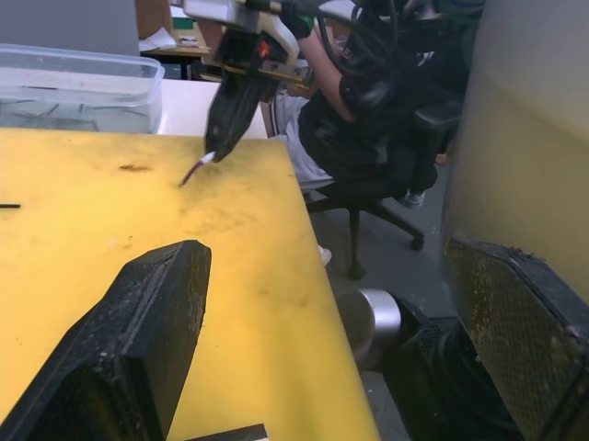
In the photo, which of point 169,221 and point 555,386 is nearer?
point 555,386

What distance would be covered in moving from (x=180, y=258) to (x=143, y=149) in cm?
34.4

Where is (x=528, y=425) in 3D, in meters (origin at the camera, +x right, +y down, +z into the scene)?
(0.045, 0.039, 0.067)

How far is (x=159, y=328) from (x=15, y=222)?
0.922 ft

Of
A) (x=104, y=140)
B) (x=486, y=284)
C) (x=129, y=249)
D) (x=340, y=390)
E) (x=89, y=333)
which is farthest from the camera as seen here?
(x=104, y=140)

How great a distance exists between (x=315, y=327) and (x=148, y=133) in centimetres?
32.4

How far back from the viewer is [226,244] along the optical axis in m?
0.28

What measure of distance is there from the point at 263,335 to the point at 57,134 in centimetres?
32.9

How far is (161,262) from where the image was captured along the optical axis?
0.250 feet

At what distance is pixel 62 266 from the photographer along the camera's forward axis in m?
0.24

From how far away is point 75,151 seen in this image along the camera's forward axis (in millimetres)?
364

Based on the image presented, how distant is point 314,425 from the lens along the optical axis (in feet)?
0.60

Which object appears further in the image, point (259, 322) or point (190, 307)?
point (259, 322)

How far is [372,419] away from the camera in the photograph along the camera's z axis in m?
0.19

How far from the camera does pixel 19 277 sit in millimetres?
233

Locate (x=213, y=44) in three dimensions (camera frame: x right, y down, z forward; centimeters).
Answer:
(-6.6, -14.4, 29.5)

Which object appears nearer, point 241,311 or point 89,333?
point 89,333

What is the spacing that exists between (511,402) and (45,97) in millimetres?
499

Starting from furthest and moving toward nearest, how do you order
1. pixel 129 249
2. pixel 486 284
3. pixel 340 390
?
1. pixel 129 249
2. pixel 340 390
3. pixel 486 284

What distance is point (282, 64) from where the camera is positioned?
302 millimetres

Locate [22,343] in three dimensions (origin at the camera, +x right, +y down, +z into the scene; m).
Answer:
(-0.150, 0.069, 0.199)

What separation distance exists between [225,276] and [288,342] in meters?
0.07

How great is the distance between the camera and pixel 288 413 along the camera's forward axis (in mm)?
187
